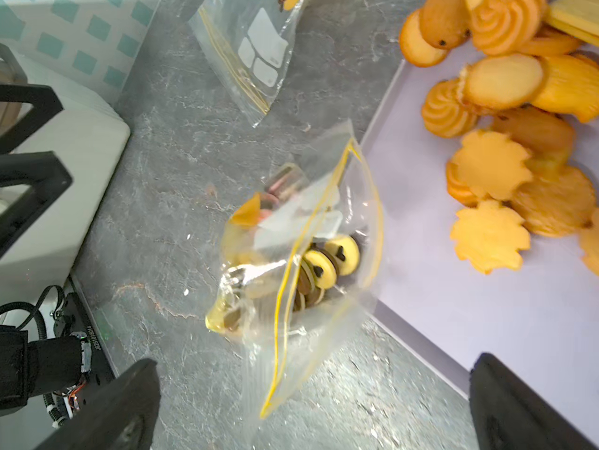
Find the depth of point column 389, row 103. I need it in cm. Leave out the unit.
25.3

From where the camera stands, is point column 558, row 172 or point column 76, row 392 closer?
point column 558, row 172

Tell me which of point column 534, row 310 and point column 12, row 368 sits nearer to the lens.
point column 534, row 310

Say the depth of point column 512, row 414. I need it in cm. Leave out the unit.
7.8

How far away from the viewer does point column 78, row 427 sit, in cm? Leave out the unit.
7.4

